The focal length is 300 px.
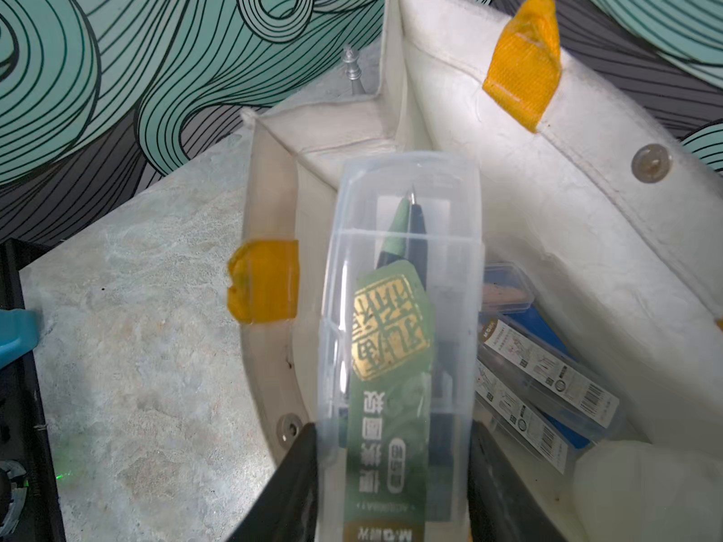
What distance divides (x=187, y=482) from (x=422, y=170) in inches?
13.72

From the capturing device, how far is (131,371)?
35.5 centimetres

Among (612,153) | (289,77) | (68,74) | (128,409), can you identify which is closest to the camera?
(612,153)

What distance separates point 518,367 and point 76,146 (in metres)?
0.577

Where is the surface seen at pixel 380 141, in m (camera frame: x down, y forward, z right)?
(-0.070, 0.174, 0.012)

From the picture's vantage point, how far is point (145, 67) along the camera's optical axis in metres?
0.411

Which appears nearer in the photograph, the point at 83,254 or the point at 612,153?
the point at 612,153

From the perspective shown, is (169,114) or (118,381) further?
(169,114)

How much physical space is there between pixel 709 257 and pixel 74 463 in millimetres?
500

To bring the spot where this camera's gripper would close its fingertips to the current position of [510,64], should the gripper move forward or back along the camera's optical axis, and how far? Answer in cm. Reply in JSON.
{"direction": "forward", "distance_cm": 4.8}

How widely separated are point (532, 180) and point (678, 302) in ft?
0.268

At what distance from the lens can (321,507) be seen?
0.081 metres

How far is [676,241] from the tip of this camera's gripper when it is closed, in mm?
128

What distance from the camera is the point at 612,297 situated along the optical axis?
0.137 m

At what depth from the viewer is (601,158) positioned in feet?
0.405

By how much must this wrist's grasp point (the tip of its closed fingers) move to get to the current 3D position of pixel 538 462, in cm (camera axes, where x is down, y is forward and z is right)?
(9.4, 13.8, 13.3)

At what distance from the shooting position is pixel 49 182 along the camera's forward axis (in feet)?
1.441

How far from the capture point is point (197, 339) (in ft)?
1.161

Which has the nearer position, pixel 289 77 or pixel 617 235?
pixel 617 235

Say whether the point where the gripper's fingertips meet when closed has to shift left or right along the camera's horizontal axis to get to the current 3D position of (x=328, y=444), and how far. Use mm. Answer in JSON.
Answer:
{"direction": "left", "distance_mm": 18}

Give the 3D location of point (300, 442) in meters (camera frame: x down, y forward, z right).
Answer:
(0.045, 0.087, -0.016)

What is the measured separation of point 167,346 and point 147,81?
32.2cm

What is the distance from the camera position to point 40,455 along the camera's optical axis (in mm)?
336

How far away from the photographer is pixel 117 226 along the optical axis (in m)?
0.438

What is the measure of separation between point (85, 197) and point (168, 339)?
0.893ft

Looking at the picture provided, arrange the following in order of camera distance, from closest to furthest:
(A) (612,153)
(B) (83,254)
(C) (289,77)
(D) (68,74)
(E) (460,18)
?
1. (A) (612,153)
2. (E) (460,18)
3. (D) (68,74)
4. (B) (83,254)
5. (C) (289,77)

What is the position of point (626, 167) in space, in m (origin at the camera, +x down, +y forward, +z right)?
(-0.040, 0.116, 0.111)
